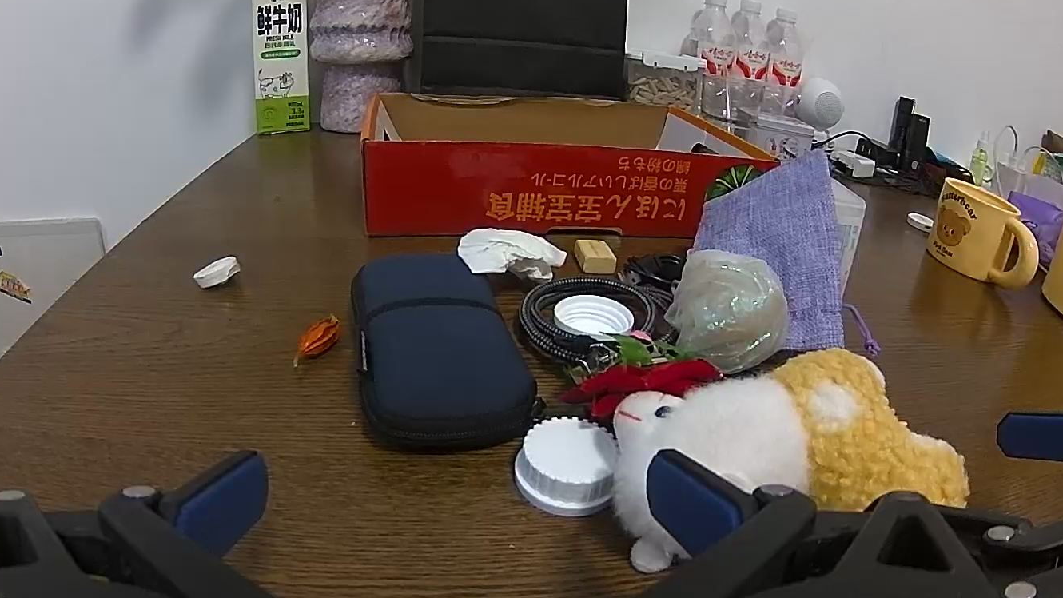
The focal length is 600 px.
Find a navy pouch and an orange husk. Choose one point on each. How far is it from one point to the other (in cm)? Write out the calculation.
Navy pouch: at (432, 349), depth: about 25.2 cm
Orange husk: at (318, 337), depth: about 28.8 cm
Offset across the image: about 5.8 cm
Depth offset = 28.8 - 25.2 = 3.6 cm
Distance = sqrt(offset across the image^2 + depth offset^2) = sqrt(5.8^2 + 3.6^2) = 6.8 cm
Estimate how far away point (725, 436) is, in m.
0.173
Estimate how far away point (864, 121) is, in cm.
81.3
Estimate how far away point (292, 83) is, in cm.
72.5
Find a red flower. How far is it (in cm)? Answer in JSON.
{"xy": [648, 377], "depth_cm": 20.9}
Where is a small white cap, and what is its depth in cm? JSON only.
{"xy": [216, 273], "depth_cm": 34.6}
